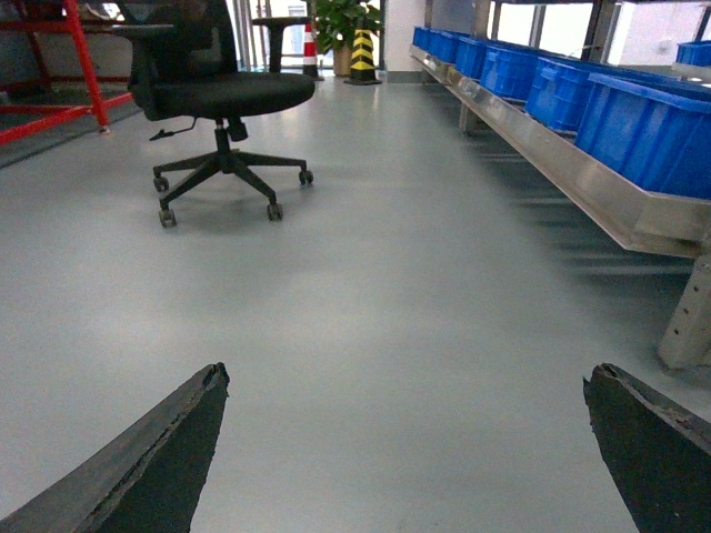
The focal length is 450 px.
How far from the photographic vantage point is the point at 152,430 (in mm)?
78

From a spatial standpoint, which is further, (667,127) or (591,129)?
(591,129)

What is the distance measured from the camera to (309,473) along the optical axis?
2.426ft

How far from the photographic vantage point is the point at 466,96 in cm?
196.4

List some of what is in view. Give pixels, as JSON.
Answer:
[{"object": "yellow-black post", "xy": [363, 56]}]

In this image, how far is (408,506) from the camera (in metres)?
0.691

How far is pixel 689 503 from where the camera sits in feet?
0.233

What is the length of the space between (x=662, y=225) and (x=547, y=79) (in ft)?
2.307

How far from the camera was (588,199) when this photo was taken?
3.124ft

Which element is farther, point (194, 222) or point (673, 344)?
point (194, 222)

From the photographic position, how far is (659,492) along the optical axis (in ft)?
0.253

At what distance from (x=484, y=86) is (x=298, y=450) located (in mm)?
1573

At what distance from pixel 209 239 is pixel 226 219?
167mm

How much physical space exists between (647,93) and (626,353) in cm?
54.8

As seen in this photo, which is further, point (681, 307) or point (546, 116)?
point (546, 116)

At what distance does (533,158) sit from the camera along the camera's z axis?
1234 millimetres

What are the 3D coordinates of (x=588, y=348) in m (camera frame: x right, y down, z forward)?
(0.515, 0.163, 1.011)

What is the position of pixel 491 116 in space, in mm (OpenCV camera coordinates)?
(465, -581, 1597)
